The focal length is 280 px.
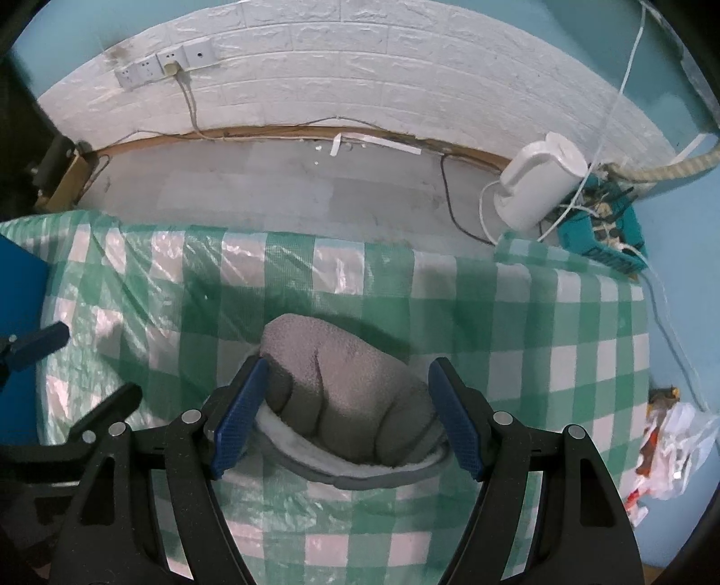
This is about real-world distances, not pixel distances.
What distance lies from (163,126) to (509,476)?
1.00 meters

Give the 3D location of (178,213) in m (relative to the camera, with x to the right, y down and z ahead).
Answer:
(-0.441, -0.202, 0.604)

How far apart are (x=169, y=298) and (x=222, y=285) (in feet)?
0.14

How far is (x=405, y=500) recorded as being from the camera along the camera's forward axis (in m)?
0.15

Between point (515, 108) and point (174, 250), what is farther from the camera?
point (515, 108)

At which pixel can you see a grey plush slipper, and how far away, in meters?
(351, 405), 0.112 meters

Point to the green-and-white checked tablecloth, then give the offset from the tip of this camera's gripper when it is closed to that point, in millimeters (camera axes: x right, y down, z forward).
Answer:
(540, 338), offset (141, -2, 39)

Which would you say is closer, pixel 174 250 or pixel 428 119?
pixel 174 250

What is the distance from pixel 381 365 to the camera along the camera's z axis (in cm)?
11.6

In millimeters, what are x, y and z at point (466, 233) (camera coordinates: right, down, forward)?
(282, -137, 613)

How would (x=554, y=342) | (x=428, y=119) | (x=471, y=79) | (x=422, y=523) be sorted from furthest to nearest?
1. (x=428, y=119)
2. (x=471, y=79)
3. (x=554, y=342)
4. (x=422, y=523)

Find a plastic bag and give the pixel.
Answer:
[670, 445]

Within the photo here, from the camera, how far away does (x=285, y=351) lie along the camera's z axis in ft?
0.38

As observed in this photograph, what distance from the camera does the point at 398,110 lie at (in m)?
0.56

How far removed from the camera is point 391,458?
106 millimetres

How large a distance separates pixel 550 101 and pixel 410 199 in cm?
45.2

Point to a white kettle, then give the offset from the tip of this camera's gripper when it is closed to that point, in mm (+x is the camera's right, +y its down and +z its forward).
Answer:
[535, 184], offset (403, -267, 340)

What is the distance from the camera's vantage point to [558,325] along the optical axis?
0.17 metres

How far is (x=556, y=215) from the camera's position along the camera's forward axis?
0.53 meters

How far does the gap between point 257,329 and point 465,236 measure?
578 mm

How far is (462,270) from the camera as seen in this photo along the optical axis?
165mm
